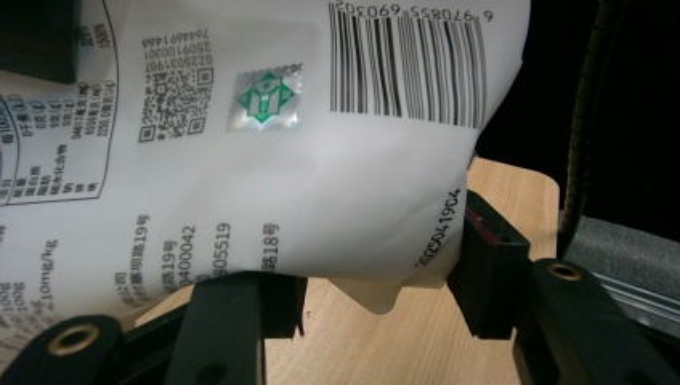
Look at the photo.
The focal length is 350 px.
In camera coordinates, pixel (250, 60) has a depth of 2.8 inches.
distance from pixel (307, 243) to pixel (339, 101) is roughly 1.1 inches
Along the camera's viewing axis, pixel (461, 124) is 2.6 inches out.
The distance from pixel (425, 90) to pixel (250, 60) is 1.4 inches.
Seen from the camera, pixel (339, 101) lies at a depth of 2.6 inches.
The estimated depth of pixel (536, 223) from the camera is 11.2 inches.
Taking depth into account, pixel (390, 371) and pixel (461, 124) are 6.2 inches apart.
